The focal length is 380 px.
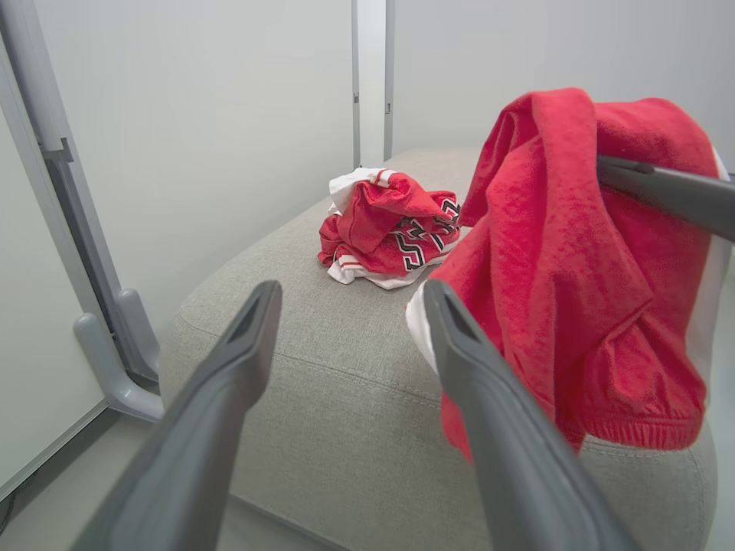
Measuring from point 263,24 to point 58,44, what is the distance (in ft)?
1.593

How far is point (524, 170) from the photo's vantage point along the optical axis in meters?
0.171

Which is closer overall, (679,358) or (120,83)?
(679,358)

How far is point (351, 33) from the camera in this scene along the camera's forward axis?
4.068 feet

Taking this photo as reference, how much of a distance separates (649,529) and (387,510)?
0.200 meters

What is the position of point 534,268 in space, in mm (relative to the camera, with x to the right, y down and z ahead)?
(72, -3, 162)

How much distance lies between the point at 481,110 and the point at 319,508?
1.212 meters

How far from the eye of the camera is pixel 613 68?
99.5 centimetres

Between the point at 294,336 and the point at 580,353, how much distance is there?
0.850 feet

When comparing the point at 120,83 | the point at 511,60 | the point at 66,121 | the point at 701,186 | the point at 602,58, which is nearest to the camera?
the point at 701,186

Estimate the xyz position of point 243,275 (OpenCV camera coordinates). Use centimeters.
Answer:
(-15.0, 0.0, 45.6)

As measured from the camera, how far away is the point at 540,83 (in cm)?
108.6

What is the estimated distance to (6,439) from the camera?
50.1 cm

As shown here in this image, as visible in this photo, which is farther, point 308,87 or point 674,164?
point 308,87

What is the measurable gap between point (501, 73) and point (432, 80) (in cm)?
22.7

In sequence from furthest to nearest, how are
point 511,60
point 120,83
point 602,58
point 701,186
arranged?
point 511,60 → point 602,58 → point 120,83 → point 701,186

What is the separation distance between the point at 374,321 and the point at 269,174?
0.737 meters

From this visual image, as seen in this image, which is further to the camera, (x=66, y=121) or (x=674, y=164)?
(x=66, y=121)

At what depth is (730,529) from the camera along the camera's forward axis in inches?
19.24

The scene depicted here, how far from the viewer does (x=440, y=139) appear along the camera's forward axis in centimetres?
131.7

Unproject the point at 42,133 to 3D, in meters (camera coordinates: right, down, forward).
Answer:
(-0.446, -0.195, 0.488)

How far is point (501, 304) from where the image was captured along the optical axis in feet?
0.542

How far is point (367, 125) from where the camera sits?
1.426 meters
